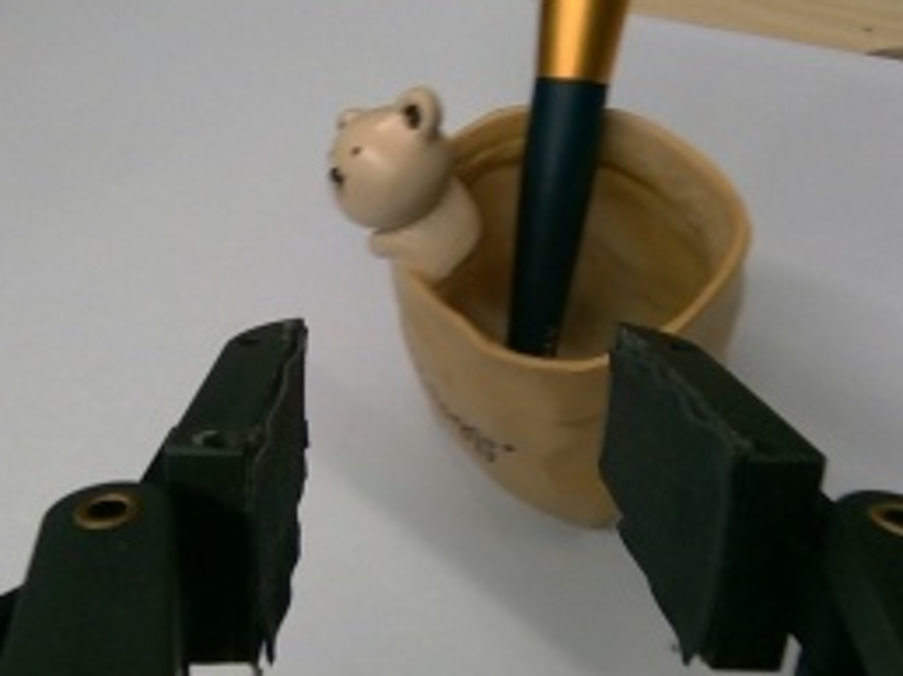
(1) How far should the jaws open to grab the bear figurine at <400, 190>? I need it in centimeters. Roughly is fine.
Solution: About 2 centimeters, judging by the image.
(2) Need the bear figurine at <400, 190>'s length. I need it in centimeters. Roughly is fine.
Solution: 4 centimeters.
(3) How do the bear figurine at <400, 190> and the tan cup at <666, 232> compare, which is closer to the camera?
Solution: The bear figurine is closest.
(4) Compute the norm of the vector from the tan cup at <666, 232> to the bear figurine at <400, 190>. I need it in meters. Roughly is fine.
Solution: I get 0.07 meters.
